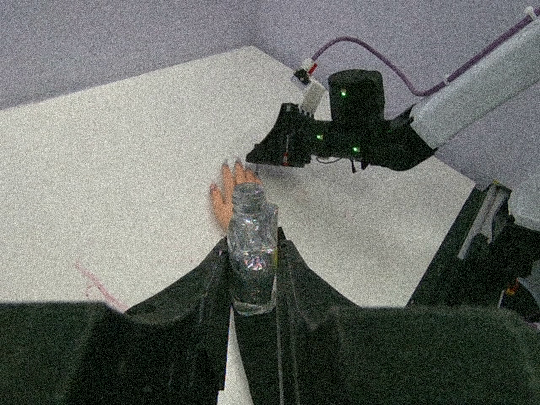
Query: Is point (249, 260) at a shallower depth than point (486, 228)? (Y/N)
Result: Y
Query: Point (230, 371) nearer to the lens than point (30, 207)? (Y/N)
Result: Y
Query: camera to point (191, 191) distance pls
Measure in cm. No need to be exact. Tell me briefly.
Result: Point (191, 191) has a depth from the camera of 54 cm.
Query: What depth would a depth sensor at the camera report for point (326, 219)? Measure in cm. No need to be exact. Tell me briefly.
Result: In this image, the depth of point (326, 219) is roughly 57 cm.
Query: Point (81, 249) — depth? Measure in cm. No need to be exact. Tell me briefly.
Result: The depth of point (81, 249) is 43 cm.
